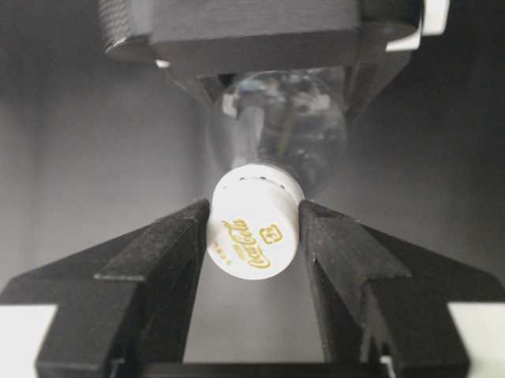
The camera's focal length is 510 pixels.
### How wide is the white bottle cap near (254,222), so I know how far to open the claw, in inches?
1.1

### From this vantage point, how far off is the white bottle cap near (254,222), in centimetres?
15.0

